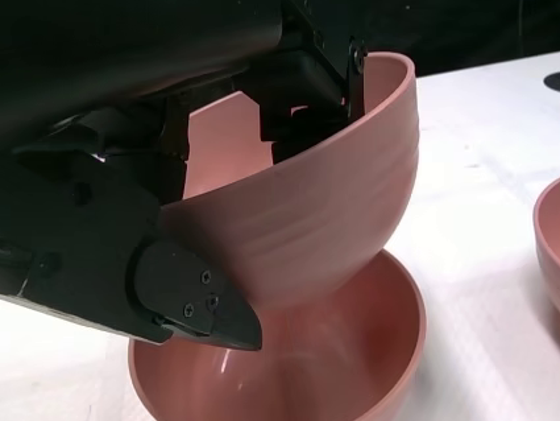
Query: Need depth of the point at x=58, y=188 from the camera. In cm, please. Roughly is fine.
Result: It's roughly 9 cm from the lens.
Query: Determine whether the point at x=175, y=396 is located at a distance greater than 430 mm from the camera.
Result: nope
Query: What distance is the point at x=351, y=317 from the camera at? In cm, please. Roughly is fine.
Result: Estimated at 25 cm.
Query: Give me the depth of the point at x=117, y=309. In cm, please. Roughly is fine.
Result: Around 10 cm.
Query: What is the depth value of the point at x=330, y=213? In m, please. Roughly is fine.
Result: About 0.13 m.
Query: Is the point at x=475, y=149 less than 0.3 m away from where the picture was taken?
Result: nope
